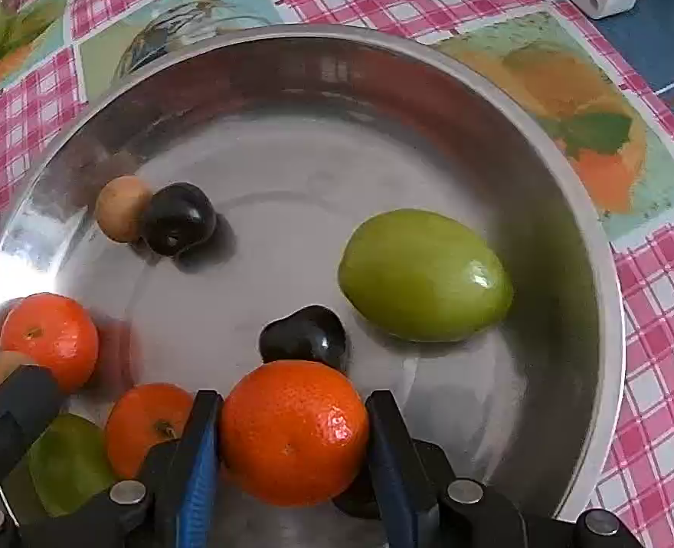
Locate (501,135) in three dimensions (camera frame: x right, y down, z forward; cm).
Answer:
(5.5, -4.6, 14.5)

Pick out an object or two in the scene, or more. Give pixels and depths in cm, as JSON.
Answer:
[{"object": "steel bowl", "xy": [558, 185], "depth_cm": 13.1}, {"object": "mandarin", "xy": [295, 432], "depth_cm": 10.0}]

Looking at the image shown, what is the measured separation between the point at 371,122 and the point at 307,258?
2.32 inches

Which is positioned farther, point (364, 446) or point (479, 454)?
point (479, 454)

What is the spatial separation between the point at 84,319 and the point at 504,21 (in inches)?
8.96

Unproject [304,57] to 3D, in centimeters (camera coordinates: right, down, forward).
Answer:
(-1.1, -8.5, 17.0)

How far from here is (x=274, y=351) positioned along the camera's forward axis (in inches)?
5.59

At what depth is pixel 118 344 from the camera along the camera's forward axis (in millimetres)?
172

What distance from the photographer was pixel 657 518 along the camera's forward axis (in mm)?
121

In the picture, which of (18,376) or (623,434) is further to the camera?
(623,434)

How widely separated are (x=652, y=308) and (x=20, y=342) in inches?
9.06

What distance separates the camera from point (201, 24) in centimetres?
22.0

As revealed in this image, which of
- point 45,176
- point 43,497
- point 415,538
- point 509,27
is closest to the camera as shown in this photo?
point 415,538

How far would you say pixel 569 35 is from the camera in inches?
7.36

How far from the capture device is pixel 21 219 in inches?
6.47

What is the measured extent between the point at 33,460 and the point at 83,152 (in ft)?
0.415

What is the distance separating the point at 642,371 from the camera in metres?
0.139

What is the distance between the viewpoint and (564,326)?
13.2 centimetres
